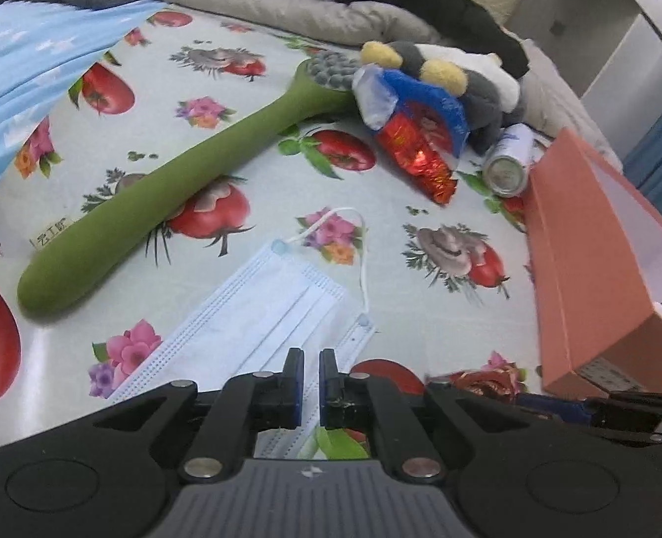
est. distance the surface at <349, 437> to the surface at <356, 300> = 9.7 centimetres
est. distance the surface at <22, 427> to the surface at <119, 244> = 12.3 centimetres
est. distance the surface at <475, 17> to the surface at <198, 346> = 70.4 centimetres
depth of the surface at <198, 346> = 19.5 centimetres
